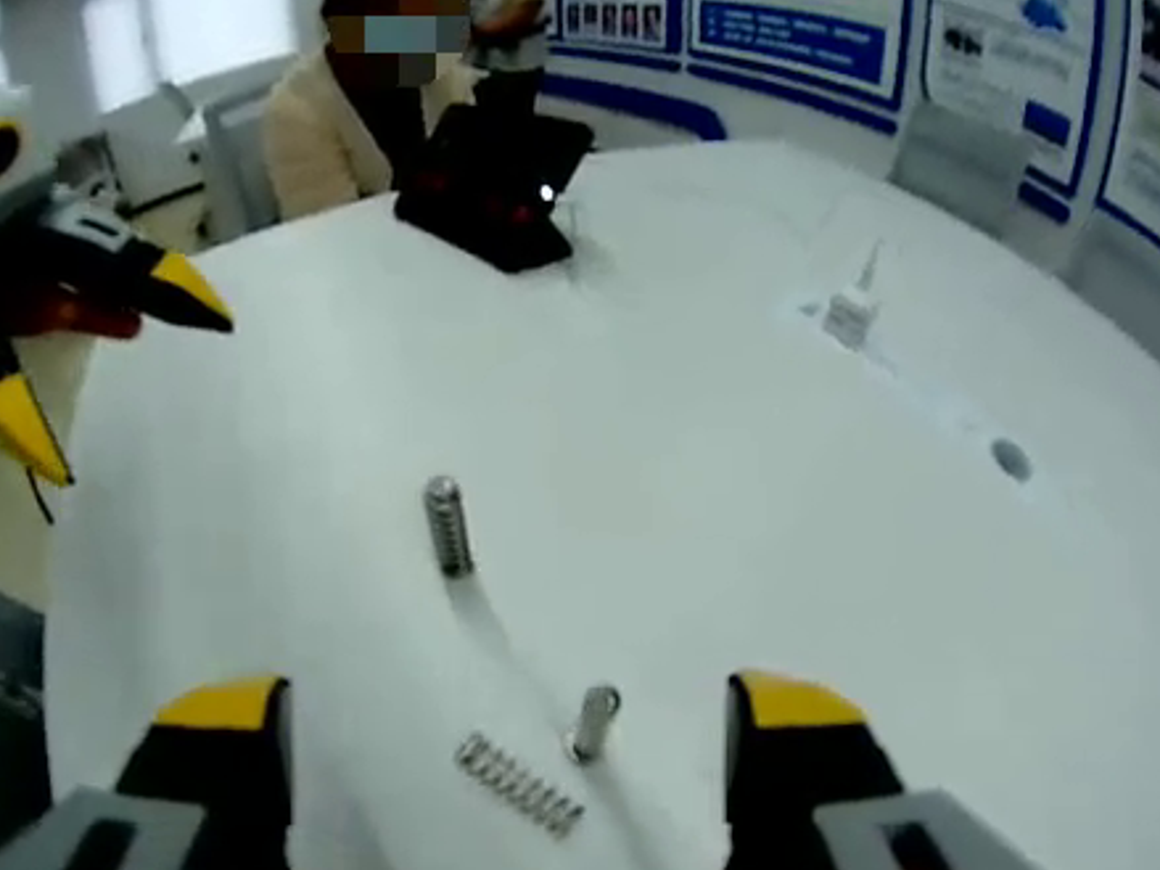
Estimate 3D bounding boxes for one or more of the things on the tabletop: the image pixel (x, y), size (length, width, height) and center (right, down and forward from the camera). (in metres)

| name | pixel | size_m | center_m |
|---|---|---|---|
| metal cylinder | [601, 704] | [0.012, 0.012, 0.058] | [0.006, 0.101, 0.169] |
| metal cylinder | [442, 501] | [0.015, 0.009, 0.056] | [-0.054, 0.043, 0.228] |

